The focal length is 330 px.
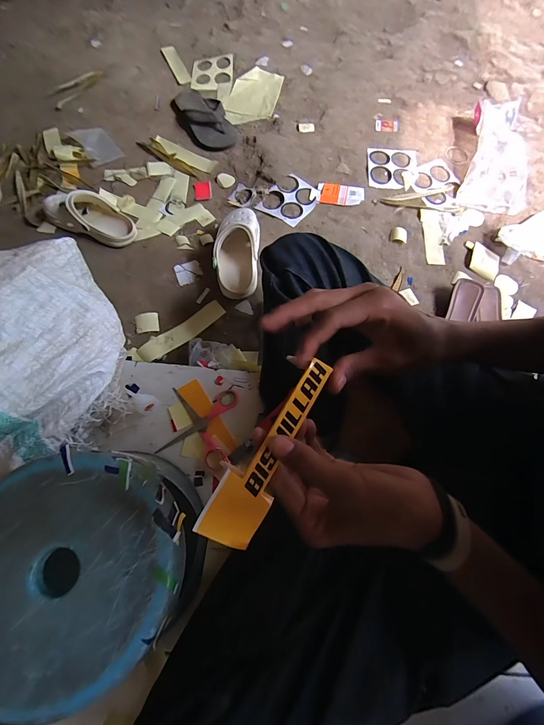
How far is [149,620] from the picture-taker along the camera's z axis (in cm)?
31.1

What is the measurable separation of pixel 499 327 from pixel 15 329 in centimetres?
57.6

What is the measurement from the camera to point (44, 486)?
0.344m

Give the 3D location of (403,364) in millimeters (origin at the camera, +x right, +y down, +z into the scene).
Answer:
(112, 1, 276)

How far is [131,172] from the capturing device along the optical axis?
904 mm

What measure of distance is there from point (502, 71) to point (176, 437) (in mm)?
1422

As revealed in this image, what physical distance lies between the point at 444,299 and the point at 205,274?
555 millimetres

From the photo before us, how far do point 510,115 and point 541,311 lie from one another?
592mm

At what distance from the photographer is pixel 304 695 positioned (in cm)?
30.2

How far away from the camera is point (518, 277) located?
0.775m

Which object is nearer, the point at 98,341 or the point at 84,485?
the point at 84,485

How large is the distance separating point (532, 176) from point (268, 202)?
0.705 m

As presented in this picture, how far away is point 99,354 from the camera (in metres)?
0.482

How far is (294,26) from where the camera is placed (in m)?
1.088

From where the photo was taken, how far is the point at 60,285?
479 millimetres

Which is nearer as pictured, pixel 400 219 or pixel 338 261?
pixel 338 261

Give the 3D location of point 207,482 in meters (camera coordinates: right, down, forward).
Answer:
(-0.098, 0.185, 0.504)

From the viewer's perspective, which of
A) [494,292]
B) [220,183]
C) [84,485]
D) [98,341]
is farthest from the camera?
[220,183]

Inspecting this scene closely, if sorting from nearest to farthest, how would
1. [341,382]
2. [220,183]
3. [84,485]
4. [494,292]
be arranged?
1. [341,382]
2. [84,485]
3. [494,292]
4. [220,183]

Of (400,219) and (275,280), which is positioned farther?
(400,219)

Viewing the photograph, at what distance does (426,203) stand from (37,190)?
3.342 feet

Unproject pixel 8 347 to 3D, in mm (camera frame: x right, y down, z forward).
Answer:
(-340, -19, 425)

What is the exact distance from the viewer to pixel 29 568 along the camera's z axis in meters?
0.324
